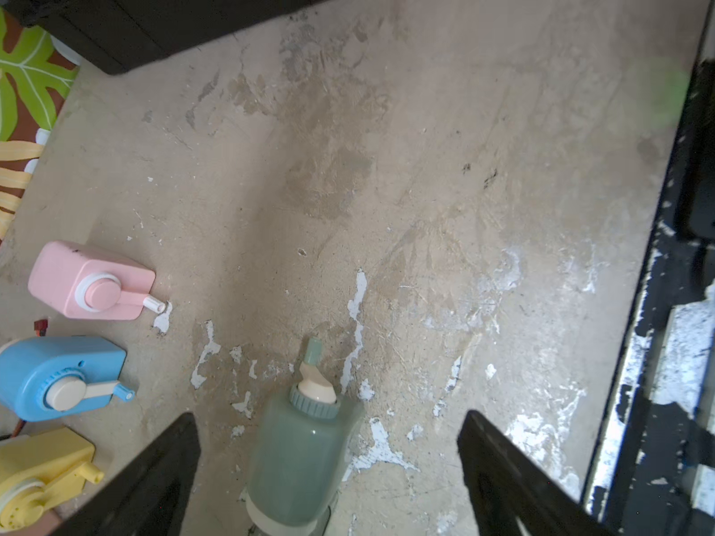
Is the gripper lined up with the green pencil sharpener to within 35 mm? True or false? False.
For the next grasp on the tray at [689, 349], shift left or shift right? Right.
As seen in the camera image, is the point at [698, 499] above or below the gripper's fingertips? Below.
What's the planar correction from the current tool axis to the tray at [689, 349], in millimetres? Right: 232 mm, then down: 47 mm.
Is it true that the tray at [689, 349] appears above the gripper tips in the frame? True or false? True.
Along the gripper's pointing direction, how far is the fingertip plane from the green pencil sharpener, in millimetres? About 46 mm.
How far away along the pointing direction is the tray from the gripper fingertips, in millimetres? About 88 mm.
